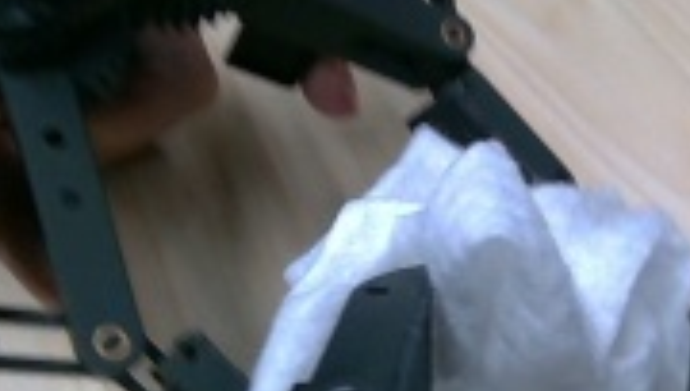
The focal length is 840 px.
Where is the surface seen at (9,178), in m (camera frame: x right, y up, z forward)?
(-0.060, 0.003, 0.164)

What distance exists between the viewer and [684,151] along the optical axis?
219mm

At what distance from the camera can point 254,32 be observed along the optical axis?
0.172 metres

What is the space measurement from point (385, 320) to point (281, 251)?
135 mm

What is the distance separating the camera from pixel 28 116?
0.472 feet

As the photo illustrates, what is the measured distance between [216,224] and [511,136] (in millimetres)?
90

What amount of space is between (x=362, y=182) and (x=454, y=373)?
0.443 ft

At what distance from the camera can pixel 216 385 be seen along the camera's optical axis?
5.54 inches

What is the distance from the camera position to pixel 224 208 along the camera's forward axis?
0.752ft

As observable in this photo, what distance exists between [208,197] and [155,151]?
1.01 inches

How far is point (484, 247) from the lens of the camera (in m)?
0.089

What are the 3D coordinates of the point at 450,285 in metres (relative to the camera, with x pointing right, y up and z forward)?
(0.012, -0.010, 0.092)

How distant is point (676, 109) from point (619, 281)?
0.508 feet

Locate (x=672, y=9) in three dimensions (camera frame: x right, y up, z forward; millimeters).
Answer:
(105, 60, 261)

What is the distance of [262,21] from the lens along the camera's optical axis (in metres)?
0.164

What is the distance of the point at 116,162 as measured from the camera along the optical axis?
0.247 meters

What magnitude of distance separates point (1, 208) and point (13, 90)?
2.6 centimetres

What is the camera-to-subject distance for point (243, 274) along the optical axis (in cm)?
21.3
